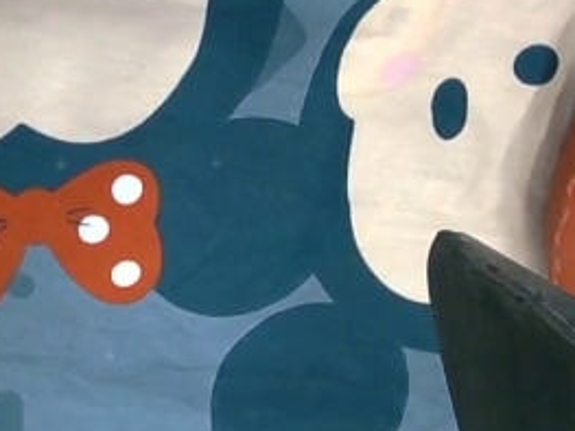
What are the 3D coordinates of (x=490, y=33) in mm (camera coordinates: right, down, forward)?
(63, -57, 272)

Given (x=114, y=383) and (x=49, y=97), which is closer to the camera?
(x=49, y=97)

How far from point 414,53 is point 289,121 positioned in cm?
4.4

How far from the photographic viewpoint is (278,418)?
31.3cm

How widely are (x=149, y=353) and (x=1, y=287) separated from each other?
5.5 cm

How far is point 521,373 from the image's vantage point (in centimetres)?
11.6

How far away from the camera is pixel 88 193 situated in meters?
0.253

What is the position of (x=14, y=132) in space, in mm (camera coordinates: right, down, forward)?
(-79, -24, 238)

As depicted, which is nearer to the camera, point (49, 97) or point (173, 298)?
point (49, 97)

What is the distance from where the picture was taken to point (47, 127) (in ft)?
0.788

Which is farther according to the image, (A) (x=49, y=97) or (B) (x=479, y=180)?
(B) (x=479, y=180)

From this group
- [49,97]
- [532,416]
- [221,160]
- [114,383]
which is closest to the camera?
[532,416]

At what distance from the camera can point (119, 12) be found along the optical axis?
23.2cm

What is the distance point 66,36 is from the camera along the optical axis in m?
0.231

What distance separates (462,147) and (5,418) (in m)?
0.174

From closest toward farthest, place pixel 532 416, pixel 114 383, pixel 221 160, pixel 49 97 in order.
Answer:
1. pixel 532 416
2. pixel 49 97
3. pixel 221 160
4. pixel 114 383

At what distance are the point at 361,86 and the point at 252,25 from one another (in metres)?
0.041

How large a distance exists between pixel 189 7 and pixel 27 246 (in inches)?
3.43

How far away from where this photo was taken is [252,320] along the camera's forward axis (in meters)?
0.292

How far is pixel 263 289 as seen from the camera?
0.288 metres

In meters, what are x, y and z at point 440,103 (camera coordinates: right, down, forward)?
(0.048, -0.036, 0.277)

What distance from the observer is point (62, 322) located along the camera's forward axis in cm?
26.9

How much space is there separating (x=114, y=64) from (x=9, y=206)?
0.175 feet
